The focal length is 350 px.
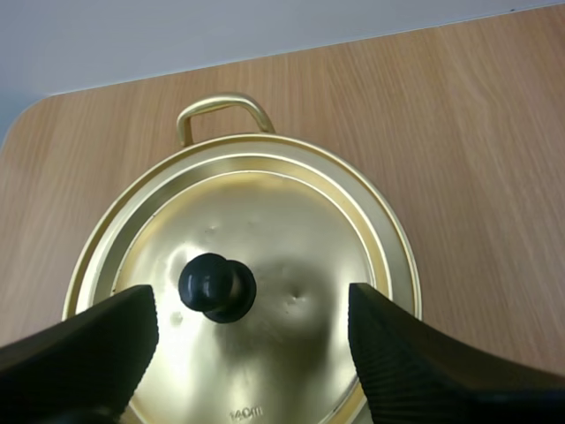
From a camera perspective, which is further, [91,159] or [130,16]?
[91,159]

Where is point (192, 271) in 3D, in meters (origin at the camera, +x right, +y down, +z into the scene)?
(-0.038, 0.024, 0.134)

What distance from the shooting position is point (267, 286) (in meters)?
0.154

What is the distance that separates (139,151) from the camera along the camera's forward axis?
30.5cm

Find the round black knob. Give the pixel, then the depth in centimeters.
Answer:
[216,286], 13.1 centimeters

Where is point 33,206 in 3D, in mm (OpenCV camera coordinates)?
(-229, -4, 306)

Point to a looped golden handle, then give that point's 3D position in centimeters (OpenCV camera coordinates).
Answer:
[221, 102], at (-3.5, -5.7, 18.0)

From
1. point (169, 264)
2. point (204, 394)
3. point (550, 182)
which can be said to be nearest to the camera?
point (204, 394)

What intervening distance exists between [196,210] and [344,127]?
0.143 meters

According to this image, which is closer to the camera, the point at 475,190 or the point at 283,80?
the point at 475,190

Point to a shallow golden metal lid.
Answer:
(282, 222)

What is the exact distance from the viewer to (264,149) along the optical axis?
7.26 inches

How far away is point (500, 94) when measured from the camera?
0.831 ft

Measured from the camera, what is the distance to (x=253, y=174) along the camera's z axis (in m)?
0.186

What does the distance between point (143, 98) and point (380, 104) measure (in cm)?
22.1

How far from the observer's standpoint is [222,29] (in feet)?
0.949

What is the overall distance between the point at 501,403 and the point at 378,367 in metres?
0.044

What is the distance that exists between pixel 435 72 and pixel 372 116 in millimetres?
63

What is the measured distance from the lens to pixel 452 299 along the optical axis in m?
0.208

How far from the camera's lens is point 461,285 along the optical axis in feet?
0.688
